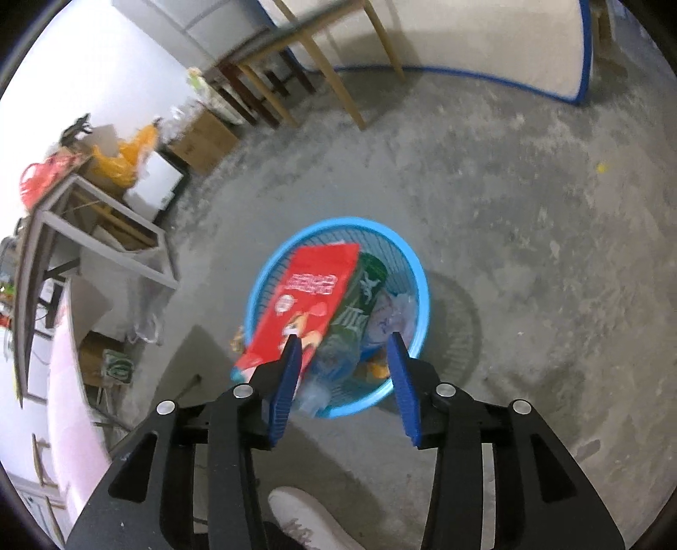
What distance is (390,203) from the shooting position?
58.8 cm

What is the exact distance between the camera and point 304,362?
0.25 m

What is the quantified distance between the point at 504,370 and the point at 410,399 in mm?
392

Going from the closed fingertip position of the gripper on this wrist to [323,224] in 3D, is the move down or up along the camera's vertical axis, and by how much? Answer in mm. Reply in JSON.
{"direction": "up", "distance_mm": 111}

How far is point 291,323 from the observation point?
0.30m

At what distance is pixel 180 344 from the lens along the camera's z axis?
77.6 cm

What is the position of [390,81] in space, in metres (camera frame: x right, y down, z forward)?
(0.174, -0.764, 0.792)

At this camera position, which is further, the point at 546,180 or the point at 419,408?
the point at 546,180

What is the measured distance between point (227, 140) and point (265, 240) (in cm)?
79.0

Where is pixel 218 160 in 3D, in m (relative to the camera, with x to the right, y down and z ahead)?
(-0.663, -0.612, 1.144)

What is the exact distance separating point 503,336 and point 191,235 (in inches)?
46.49

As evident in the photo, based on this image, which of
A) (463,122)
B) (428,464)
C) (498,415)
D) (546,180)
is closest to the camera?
(498,415)

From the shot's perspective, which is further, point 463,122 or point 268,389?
point 463,122

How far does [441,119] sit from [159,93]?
6.172 feet

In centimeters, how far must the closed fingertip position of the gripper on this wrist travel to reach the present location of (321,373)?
13.8

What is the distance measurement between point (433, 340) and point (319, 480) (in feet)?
1.21

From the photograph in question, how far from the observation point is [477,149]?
0.53 meters

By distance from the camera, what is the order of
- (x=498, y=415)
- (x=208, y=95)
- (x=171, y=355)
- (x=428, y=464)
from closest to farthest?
(x=498, y=415) → (x=428, y=464) → (x=171, y=355) → (x=208, y=95)

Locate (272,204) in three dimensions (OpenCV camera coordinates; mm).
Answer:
(-236, -235, 789)

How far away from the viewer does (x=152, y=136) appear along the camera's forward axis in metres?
1.13

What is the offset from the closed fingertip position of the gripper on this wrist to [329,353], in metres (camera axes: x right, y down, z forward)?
(-0.018, 0.042, 0.131)

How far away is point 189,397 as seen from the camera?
0.67 m

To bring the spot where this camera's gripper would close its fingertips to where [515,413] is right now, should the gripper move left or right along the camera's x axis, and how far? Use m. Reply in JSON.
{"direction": "right", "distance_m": 0.053}

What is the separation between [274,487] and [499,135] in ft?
3.36

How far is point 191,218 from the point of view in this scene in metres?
1.07

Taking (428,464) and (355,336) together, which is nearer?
(355,336)

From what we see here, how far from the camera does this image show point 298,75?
35.79 inches
